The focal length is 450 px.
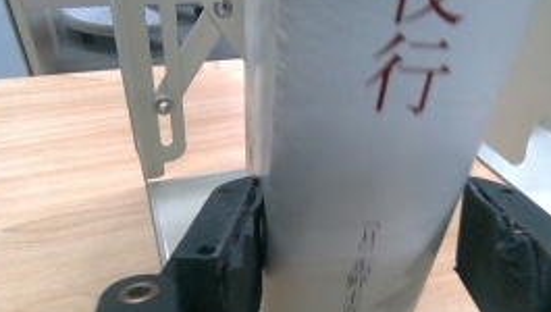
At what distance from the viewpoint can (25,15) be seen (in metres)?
1.301

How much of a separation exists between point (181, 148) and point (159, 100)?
0.035m

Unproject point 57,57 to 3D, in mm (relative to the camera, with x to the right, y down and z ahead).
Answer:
(-753, -339, 1662)

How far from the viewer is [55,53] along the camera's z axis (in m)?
1.619

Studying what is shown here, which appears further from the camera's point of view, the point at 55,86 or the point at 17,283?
the point at 55,86

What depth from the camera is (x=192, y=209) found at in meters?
0.254

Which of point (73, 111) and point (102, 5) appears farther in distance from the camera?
point (102, 5)

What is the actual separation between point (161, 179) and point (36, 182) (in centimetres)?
7.0

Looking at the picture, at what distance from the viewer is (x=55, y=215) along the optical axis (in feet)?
0.822

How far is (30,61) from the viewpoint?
135.1 centimetres

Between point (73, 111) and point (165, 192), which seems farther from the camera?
point (73, 111)

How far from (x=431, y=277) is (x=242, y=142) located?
0.157 metres

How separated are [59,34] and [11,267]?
173.6cm

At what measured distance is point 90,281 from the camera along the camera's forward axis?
0.704ft

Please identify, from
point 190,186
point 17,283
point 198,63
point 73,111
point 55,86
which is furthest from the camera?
point 55,86

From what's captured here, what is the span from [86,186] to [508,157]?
25.8cm

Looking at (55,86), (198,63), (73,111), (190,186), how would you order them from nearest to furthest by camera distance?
(198,63) → (190,186) → (73,111) → (55,86)

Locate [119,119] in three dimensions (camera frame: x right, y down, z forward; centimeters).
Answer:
(-11.0, -2.5, 33.4)

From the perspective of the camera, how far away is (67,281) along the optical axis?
0.703 ft

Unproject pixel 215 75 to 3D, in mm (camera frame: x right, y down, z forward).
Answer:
(-50, -68, 399)

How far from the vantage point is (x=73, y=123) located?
326mm

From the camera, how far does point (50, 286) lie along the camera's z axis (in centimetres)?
21.2
